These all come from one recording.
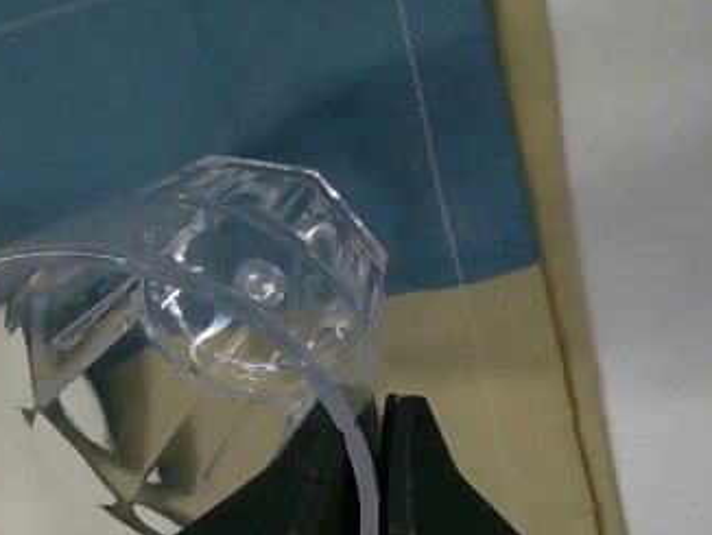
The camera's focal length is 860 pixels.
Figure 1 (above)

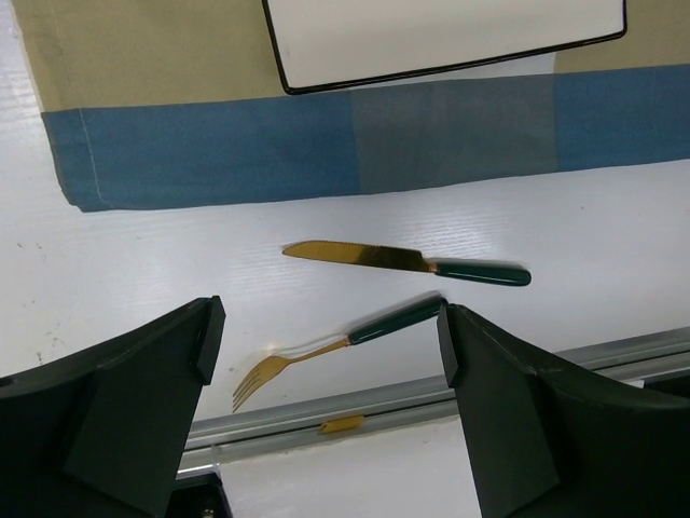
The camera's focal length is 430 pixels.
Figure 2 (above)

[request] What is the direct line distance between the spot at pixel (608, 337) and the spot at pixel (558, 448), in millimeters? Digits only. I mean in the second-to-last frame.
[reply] 34
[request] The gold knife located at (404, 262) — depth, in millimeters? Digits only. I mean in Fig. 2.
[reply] 321
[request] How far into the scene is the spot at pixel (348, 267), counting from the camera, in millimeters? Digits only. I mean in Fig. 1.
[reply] 209
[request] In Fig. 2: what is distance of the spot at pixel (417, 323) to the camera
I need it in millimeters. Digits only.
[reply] 347
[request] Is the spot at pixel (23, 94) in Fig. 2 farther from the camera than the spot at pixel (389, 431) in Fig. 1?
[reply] Yes.
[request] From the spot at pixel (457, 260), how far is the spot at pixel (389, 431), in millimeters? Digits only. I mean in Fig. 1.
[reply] 95
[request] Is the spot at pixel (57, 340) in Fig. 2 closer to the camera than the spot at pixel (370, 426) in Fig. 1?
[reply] No.
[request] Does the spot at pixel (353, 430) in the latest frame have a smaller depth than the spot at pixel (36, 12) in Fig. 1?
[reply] No.
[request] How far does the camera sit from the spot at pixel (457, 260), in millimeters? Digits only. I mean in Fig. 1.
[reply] 214
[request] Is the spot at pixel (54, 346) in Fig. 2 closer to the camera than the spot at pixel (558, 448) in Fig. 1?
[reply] No.
